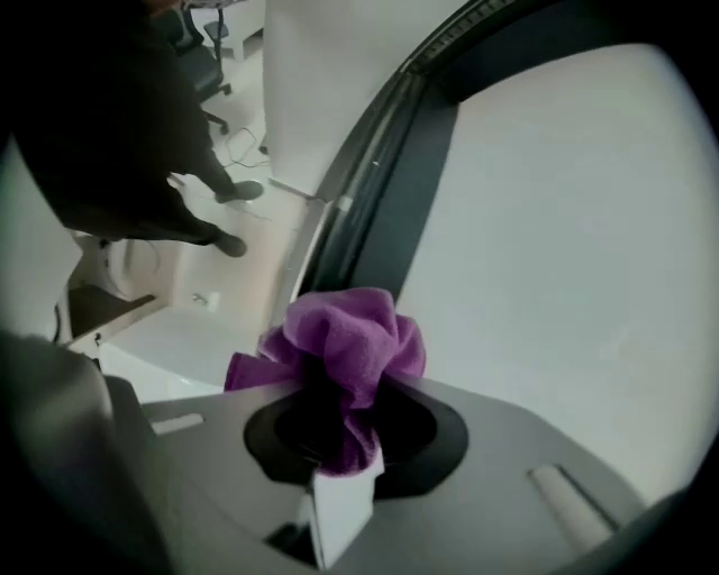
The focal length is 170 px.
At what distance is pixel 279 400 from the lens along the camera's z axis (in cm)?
5.9

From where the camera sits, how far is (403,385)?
0.256ft

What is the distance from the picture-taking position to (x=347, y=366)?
0.088 m

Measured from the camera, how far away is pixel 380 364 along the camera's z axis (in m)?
0.090

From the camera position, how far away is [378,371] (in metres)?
0.089

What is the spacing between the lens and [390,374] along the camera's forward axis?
0.094m
